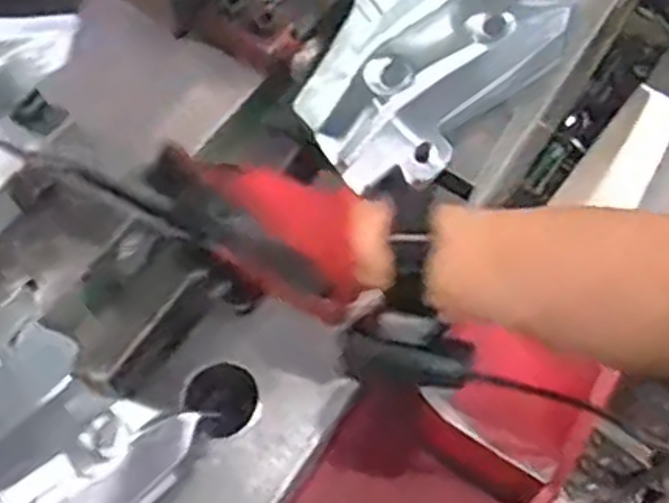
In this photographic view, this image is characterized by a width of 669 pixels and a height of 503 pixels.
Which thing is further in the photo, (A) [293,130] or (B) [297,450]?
(A) [293,130]

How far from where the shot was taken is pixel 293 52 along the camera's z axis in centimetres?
63.1

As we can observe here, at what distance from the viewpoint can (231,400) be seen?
2.175 ft

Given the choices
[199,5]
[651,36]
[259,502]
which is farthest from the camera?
[651,36]

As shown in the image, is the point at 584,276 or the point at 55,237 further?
the point at 55,237

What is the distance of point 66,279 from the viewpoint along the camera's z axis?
0.596m

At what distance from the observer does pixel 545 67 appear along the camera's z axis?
646 millimetres

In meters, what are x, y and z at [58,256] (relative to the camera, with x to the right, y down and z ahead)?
(-0.181, 0.002, 0.591)

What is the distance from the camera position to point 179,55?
653 mm

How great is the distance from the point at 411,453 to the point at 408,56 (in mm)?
294

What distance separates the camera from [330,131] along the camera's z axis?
64.4 centimetres

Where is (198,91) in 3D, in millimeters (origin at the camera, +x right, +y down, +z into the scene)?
(-99, -118, 640)

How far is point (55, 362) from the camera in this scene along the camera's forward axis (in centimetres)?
56.3

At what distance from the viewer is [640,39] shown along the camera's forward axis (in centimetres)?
105.6

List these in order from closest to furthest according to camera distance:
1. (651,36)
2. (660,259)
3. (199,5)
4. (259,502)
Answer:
(660,259)
(259,502)
(199,5)
(651,36)

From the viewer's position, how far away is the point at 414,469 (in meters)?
0.640

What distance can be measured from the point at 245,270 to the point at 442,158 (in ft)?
0.638

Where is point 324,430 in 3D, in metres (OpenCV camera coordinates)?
(-0.006, 0.117, 0.583)

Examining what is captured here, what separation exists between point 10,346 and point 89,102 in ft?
0.591

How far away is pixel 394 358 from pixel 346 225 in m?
0.074

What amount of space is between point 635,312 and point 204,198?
22.5cm

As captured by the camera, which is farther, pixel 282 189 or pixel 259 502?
pixel 259 502

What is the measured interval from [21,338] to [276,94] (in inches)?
9.33
